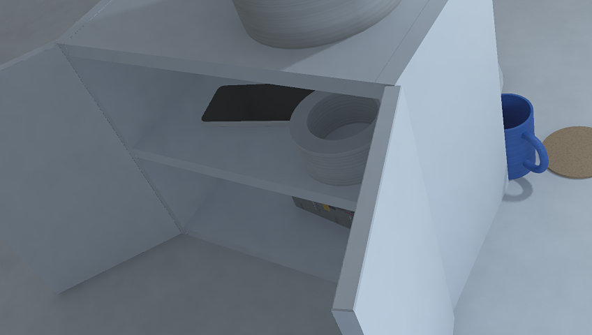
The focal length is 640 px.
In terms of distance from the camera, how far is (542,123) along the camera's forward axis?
88.4 cm

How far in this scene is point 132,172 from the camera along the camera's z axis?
2.761 ft

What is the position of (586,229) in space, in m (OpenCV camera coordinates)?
(0.340, 0.072, 0.750)

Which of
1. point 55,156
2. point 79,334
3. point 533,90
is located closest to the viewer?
point 55,156

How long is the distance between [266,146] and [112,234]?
11.56 inches

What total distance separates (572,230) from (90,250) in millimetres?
630

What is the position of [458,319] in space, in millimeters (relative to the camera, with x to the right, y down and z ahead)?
(182, 170, 717)

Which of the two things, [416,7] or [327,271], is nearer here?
[416,7]

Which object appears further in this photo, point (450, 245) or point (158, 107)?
point (158, 107)

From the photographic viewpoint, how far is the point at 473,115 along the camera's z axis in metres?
0.659

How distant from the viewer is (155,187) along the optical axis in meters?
0.864

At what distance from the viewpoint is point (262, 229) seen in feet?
2.871

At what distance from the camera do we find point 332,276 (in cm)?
79.0

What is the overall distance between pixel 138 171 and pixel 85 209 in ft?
0.291

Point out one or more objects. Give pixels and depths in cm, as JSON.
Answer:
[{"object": "phone", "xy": [253, 105], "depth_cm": 78.6}]

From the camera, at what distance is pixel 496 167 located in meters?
0.767

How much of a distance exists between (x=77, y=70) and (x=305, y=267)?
36.2 cm

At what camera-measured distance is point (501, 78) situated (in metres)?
0.942
